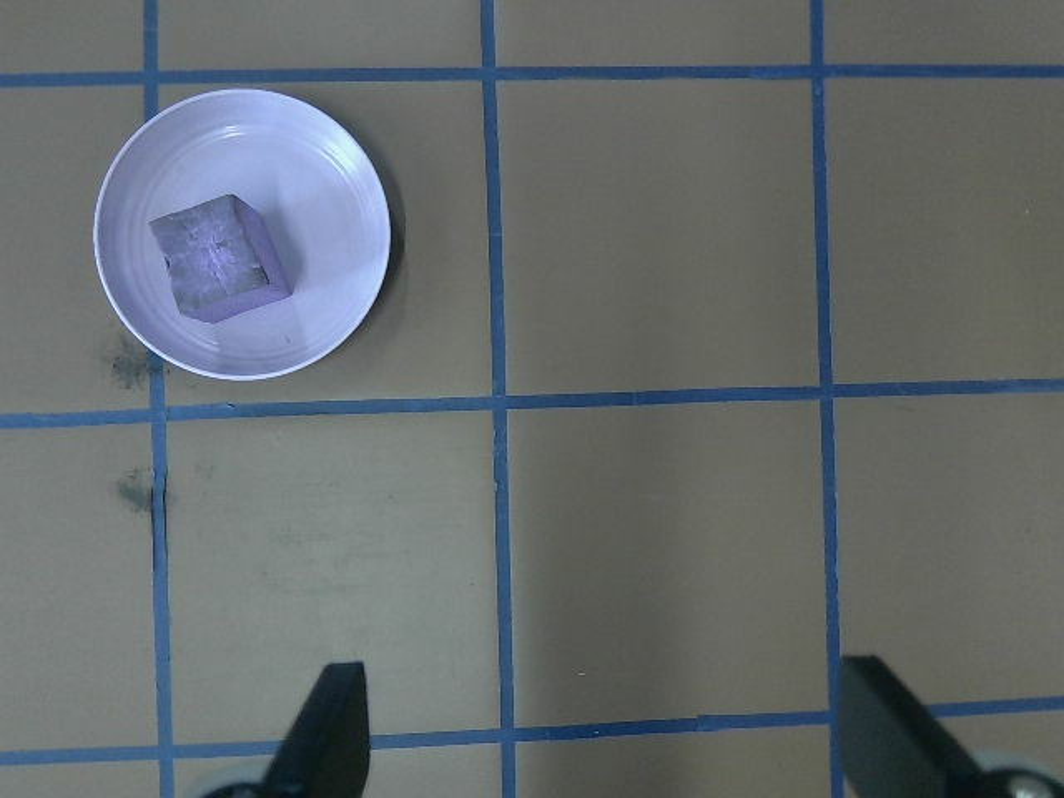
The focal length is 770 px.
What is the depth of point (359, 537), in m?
0.547
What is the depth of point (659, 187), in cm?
56.2
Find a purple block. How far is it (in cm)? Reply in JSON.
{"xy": [216, 245], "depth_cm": 48.4}
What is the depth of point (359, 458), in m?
0.548
